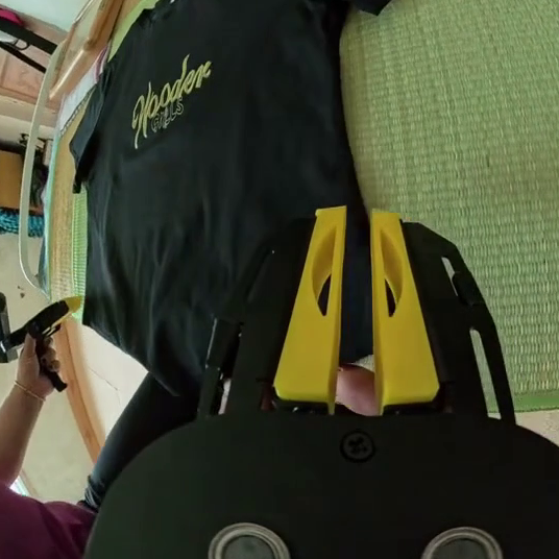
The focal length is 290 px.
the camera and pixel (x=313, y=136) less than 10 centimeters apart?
no

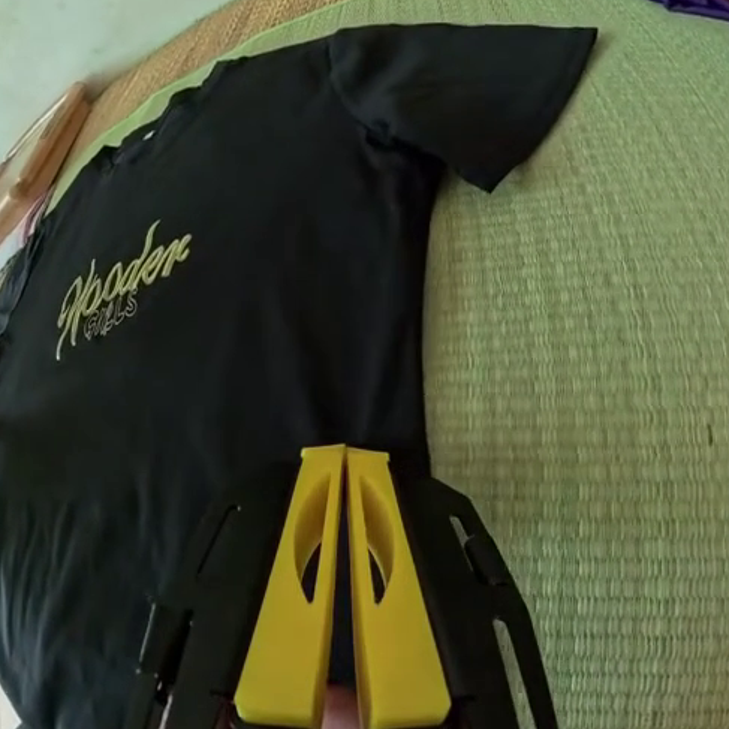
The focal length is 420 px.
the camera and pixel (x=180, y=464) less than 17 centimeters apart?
no

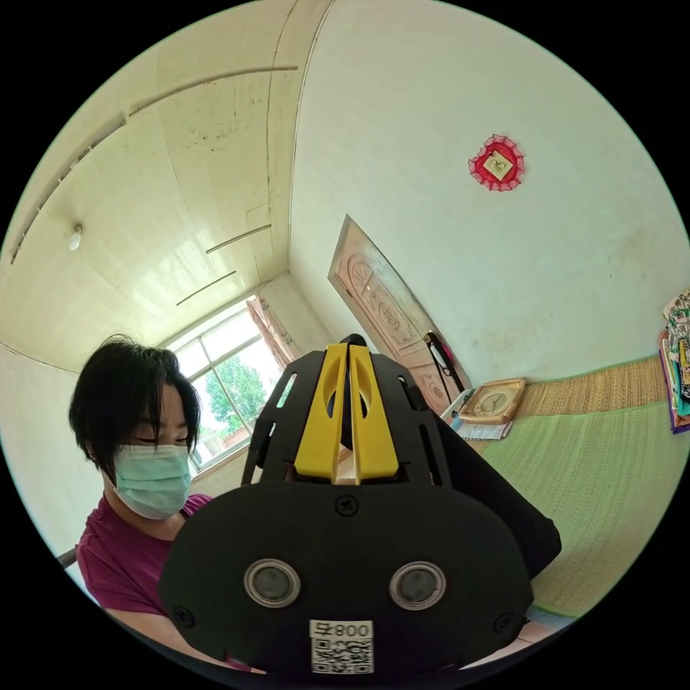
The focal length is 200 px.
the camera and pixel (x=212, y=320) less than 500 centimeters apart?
yes

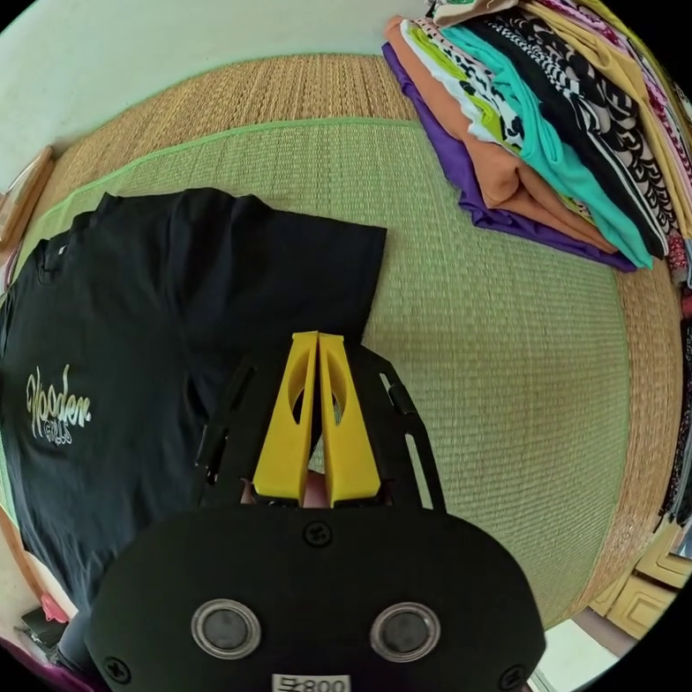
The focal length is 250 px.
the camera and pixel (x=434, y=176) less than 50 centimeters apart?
yes

